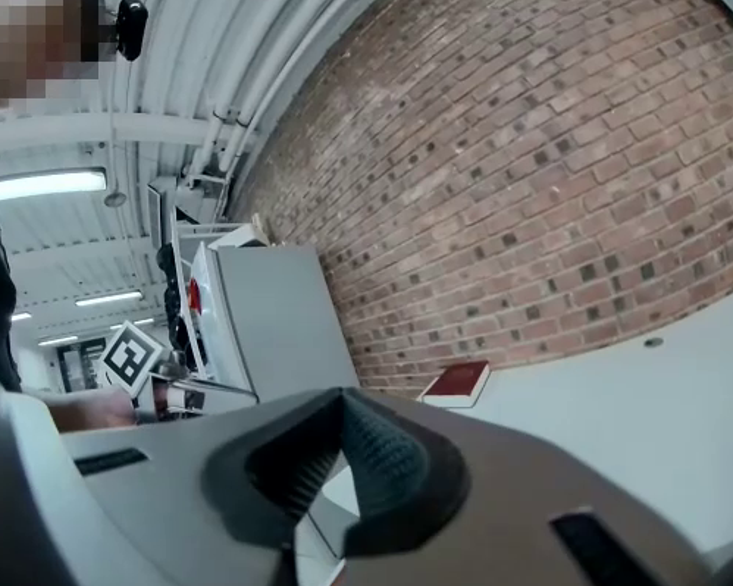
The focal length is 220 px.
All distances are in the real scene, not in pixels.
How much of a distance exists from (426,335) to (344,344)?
419mm

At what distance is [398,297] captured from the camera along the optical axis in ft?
3.060

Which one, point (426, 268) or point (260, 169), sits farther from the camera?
point (260, 169)

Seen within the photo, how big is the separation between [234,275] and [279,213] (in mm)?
835

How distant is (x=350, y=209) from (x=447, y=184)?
0.475 metres

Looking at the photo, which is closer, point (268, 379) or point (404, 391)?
point (268, 379)

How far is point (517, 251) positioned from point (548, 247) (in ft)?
0.313

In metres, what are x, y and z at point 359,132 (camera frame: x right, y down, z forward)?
(-0.023, -0.757, 0.895)

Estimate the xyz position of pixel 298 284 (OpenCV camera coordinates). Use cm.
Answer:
(-31.2, -3.9, 98.7)

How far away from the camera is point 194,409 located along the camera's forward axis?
19.8cm

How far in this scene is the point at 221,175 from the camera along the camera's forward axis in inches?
61.36

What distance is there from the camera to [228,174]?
59.47 inches

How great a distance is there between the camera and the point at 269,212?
1522 millimetres

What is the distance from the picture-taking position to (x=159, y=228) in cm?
178.0

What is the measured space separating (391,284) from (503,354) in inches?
20.03

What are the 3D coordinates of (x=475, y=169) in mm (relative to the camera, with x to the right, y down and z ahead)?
(373, -407, 644)

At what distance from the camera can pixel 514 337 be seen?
668 mm

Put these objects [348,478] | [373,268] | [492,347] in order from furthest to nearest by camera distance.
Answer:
[373,268], [492,347], [348,478]

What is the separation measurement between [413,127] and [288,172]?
916 mm

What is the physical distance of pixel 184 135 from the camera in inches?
45.46

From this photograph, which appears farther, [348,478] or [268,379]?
[268,379]

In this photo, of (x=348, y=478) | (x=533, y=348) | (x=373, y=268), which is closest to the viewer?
(x=348, y=478)

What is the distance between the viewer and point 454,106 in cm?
62.2
